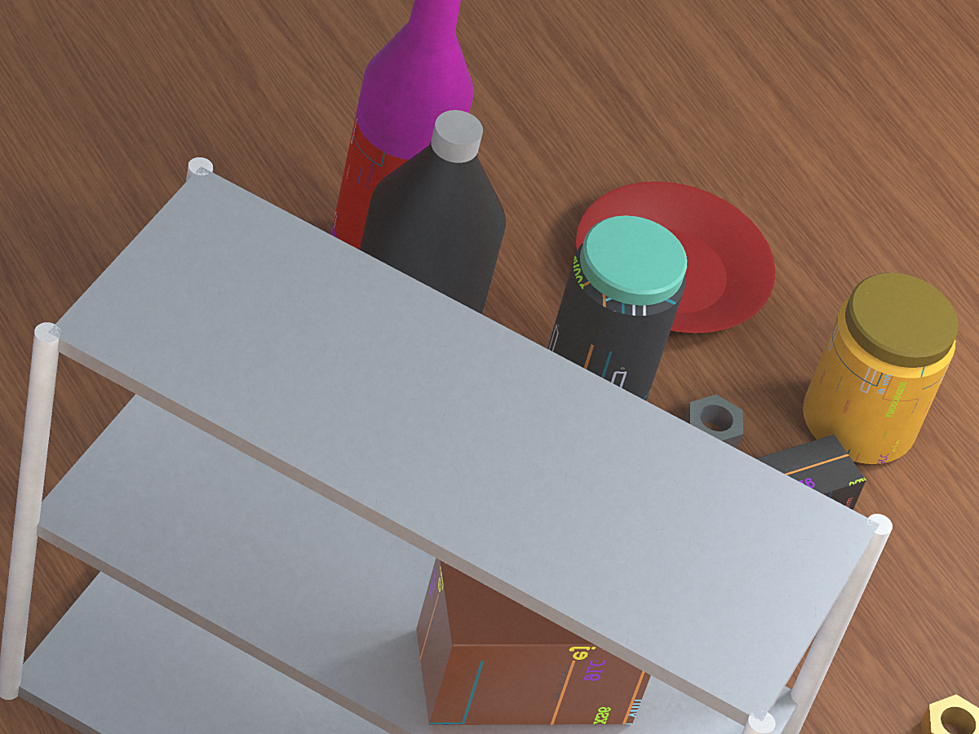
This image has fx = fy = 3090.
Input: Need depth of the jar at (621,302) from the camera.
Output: 2.08 m.
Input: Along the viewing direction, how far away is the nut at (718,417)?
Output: 2.20 m.
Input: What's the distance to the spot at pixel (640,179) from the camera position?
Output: 2.36 m.
